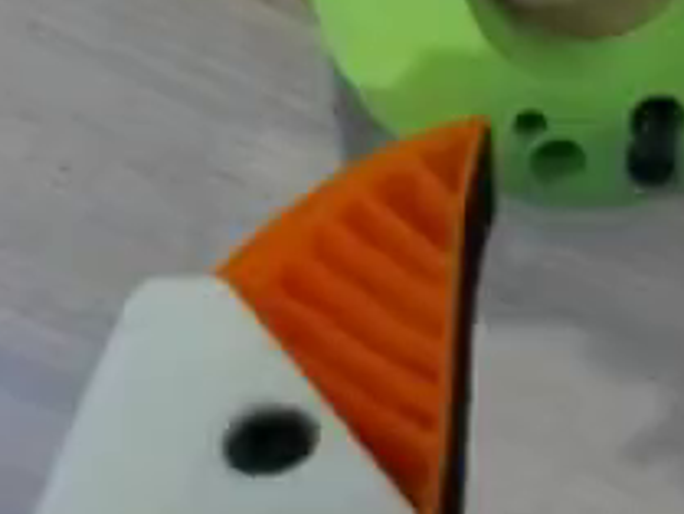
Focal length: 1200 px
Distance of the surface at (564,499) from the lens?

0.282 metres.

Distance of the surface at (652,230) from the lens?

0.238 metres.

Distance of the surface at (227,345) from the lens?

0.138 metres.

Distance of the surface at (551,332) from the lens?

0.257 metres.

